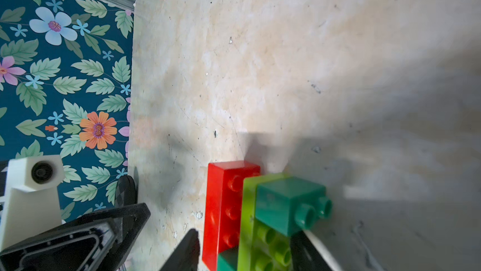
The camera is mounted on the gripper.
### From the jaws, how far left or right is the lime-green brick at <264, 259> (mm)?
right 12 mm

